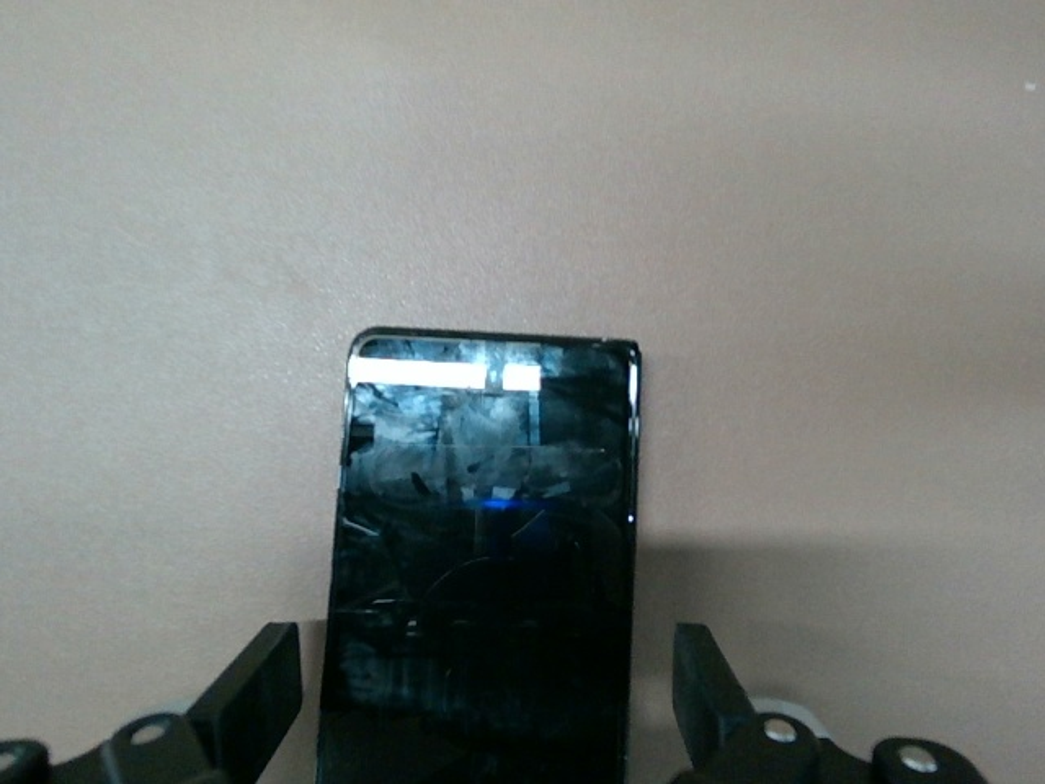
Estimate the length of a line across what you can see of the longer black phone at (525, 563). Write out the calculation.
Actual size ≈ 7.0 cm
Edges: (332, 553), (634, 570)
Size in pixels = √((634 - 332)² + (570 - 553)²) = 302 px
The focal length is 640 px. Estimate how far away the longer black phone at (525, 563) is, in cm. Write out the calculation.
Distance from the camera = focal length · actual size / size in pixels = 640 · 7.0 / 302 = 14.8 cm
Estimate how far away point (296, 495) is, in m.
0.16
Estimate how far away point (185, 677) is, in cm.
15.5
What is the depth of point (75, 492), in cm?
15.8
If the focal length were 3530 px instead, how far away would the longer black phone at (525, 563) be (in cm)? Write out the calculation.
Distance from the camera = focal length · actual size / size in pixels = 3530 · 7.0 / 302 = 81.8 cm
